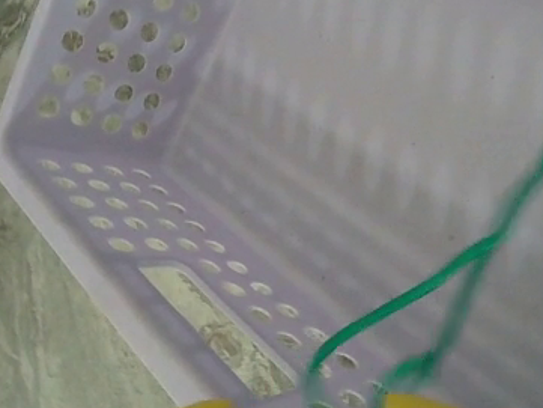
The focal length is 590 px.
**Question:** What's the straight distance from the lavender basket seen at (121, 188) over to pixel (2, 371)?
**Answer:** 0.207 meters

**Question:** Figure out whether the lavender basket seen at (121, 188) or pixel (173, 270) is nearer the camera.
**Answer:** pixel (173, 270)

**Question:** Which sits further from the lens, pixel (2, 371) or pixel (417, 53)?
**Answer:** pixel (2, 371)

**Question:** Estimate how far from the lens pixel (489, 125) is.
**Answer:** 0.193 meters

**Question:** Pixel (486, 405) or pixel (184, 6): which one is farther away from the camera?
**Answer:** pixel (184, 6)

**Question:** Depth reading at pixel (11, 316)?
**Answer:** 0.383 meters

